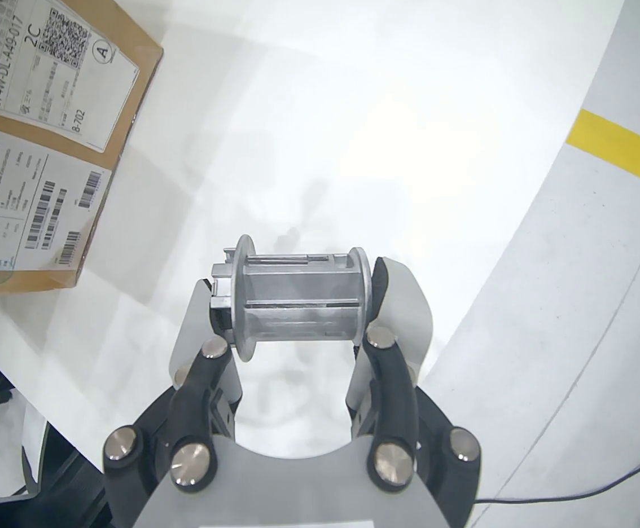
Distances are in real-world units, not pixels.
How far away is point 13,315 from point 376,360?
1.371ft

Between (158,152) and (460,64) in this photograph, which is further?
(158,152)

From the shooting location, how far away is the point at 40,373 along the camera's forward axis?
0.269 metres

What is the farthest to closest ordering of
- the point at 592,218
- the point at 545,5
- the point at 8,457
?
the point at 8,457
the point at 592,218
the point at 545,5

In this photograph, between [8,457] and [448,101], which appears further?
[8,457]

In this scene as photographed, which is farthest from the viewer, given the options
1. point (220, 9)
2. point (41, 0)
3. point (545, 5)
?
point (220, 9)

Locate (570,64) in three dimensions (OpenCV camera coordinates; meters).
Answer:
(0.156, -0.123, 0.161)

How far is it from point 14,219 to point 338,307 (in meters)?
0.242

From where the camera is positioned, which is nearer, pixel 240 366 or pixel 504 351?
pixel 240 366

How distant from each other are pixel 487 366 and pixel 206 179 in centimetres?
78.1

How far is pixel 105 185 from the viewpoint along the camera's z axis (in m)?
0.229

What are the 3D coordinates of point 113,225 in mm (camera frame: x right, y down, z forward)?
(-189, -33, 235)

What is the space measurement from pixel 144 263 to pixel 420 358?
0.236 metres

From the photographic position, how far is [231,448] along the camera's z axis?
62 mm

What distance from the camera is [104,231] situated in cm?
23.7

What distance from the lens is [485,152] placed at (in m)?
0.172

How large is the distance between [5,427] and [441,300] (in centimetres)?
203.4

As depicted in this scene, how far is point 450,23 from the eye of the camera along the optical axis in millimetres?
172

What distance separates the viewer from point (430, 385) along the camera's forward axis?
731mm

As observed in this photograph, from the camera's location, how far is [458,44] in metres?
0.172

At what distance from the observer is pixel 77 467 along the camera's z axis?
59.3 cm

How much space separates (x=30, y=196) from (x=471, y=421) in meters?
0.926

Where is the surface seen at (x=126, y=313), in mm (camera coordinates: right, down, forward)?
(-178, 47, 236)
